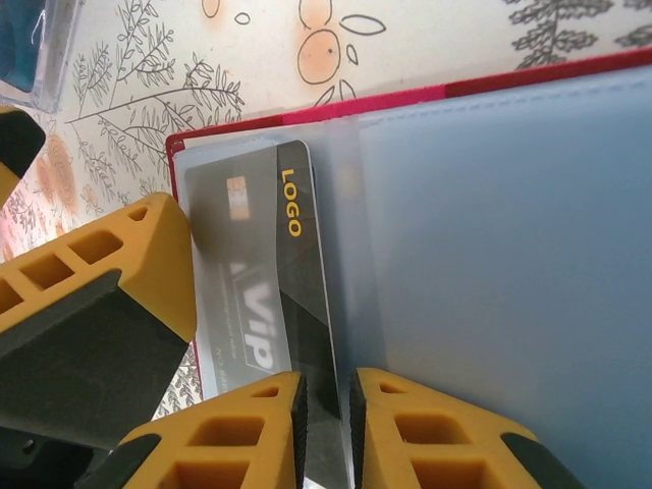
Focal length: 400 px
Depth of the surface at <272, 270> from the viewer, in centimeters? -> 10.0 centimeters
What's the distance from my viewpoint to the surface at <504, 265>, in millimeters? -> 64 millimeters
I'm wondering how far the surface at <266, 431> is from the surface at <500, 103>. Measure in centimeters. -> 6.3 centimeters
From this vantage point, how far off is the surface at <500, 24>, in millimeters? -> 62 millimeters
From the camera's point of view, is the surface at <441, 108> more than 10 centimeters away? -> No
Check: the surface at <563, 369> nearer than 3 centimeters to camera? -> No
